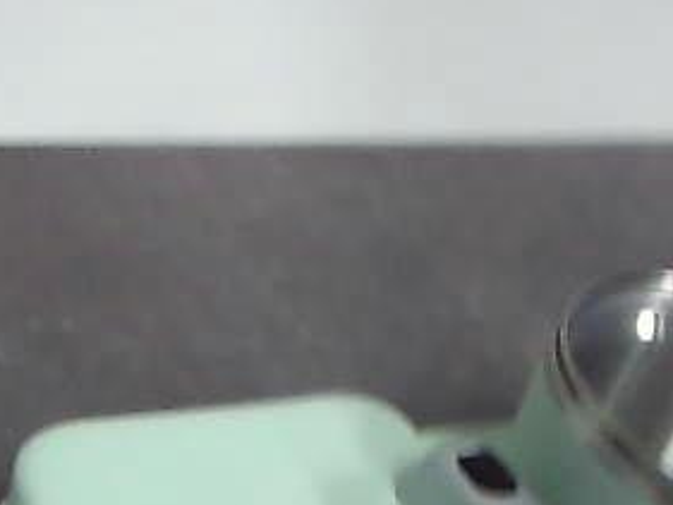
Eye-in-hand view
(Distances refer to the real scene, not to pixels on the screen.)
point x=360, y=424 distance from point x=564, y=283: 349 millimeters
camera depth of point x=520, y=25: 890 millimeters
point x=422, y=400 depth (from camera): 604 millimeters
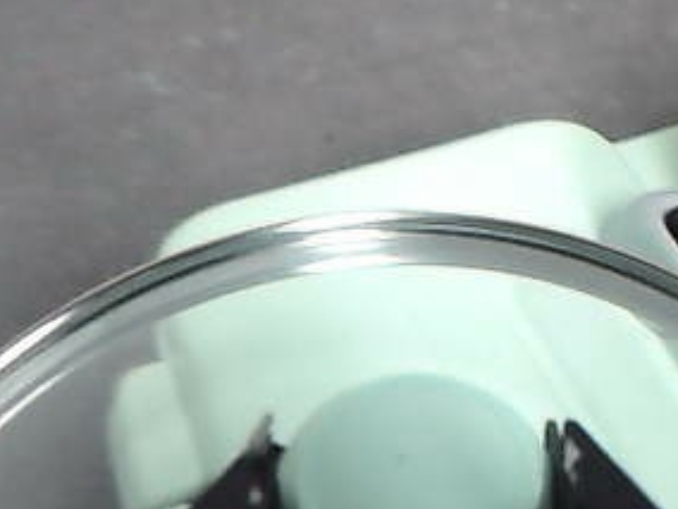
point x=313, y=264 distance from the lid seen at x=378, y=469: 82 millimeters
camera depth of point x=101, y=77: 507 millimeters
point x=657, y=443 depth (from camera): 179 millimeters
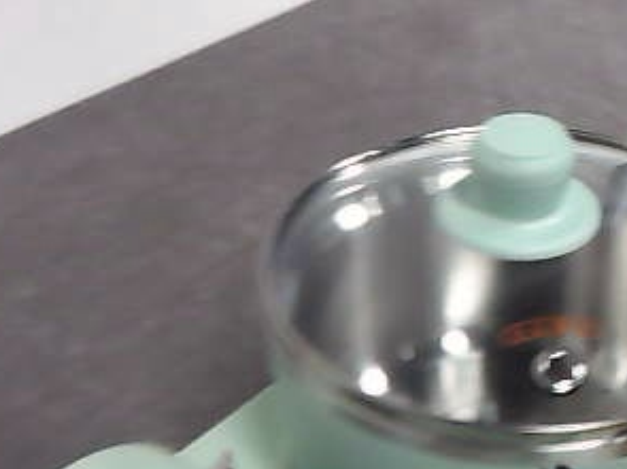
point x=7, y=383 distance from point x=94, y=319: 56 millimeters
camera depth of point x=236, y=37: 815 millimeters
point x=120, y=213 depth (from camera): 609 millimeters
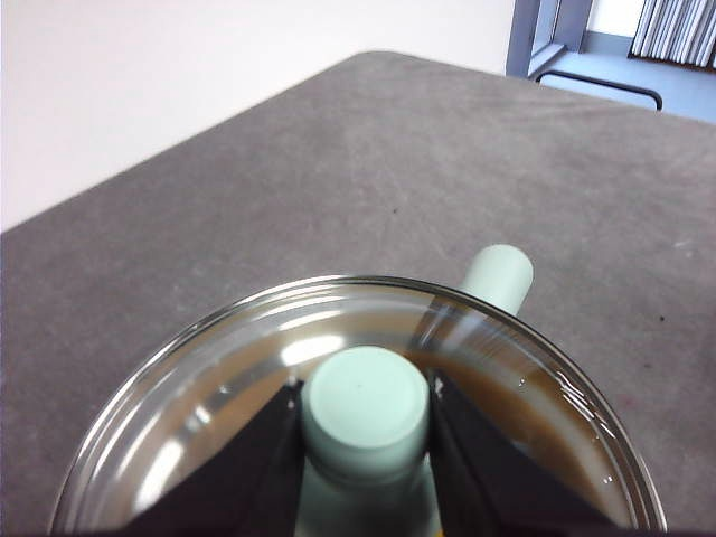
point x=596, y=41 distance from the knob seen at x=367, y=406: 3261 millimeters
camera depth of point x=583, y=408: 162 millimeters
the knob seen at x=367, y=406 depth (from camera): 109 millimeters
